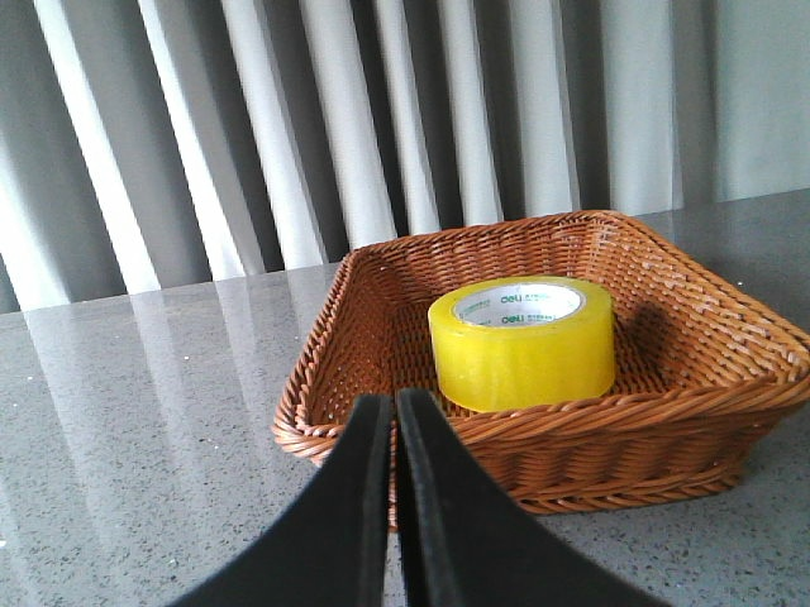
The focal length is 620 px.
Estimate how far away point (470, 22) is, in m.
0.691
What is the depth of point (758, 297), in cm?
48.7
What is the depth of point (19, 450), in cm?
43.7
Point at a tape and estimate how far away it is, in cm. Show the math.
Position in the image: (522, 342)
Endpoints: (434, 353), (611, 329)
Span in the image = √((611 - 434)² + (353 - 329)²) = 179 px
Physical span ≈ 10.3 cm
Distance = focal length · physical span / span in the image = 620 · 10.3 / 179 = 35.7 cm
